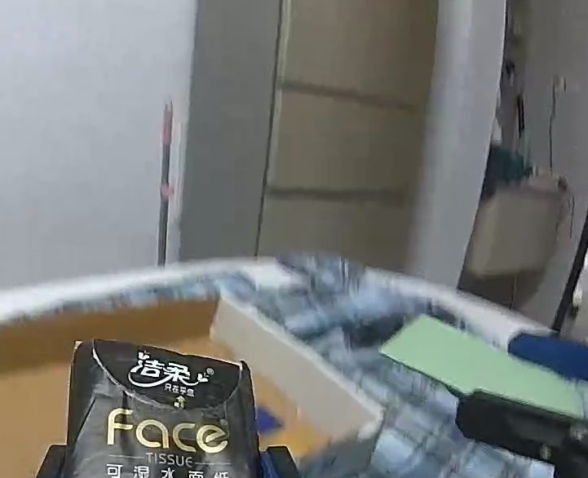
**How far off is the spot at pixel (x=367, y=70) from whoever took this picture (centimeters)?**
around 121.4 cm

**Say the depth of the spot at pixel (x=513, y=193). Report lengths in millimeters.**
around 1928 mm

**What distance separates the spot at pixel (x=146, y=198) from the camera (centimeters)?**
around 148.6 cm

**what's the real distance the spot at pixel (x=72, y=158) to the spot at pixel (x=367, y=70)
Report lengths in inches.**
around 32.7 in

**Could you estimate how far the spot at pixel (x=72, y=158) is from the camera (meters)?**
around 1.307 m

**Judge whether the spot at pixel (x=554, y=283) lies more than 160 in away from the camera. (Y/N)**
N

